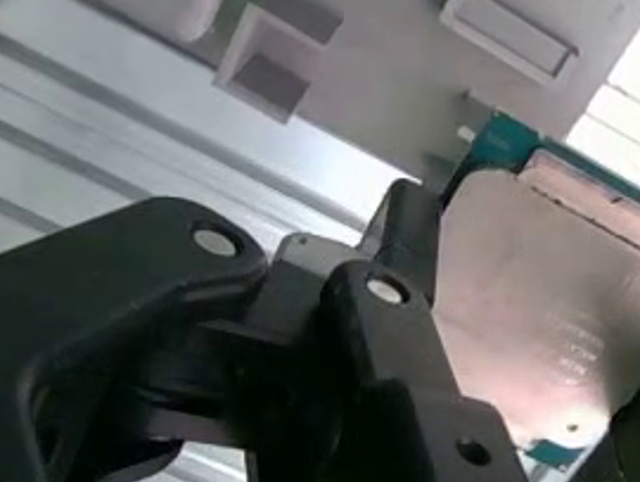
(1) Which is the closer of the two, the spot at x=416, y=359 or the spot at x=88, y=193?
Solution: spot at x=416, y=359
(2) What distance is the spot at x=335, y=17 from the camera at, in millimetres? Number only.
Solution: 408
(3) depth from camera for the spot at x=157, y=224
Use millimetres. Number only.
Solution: 108
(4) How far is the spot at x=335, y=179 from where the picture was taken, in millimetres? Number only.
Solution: 452
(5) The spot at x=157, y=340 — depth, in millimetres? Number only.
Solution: 101
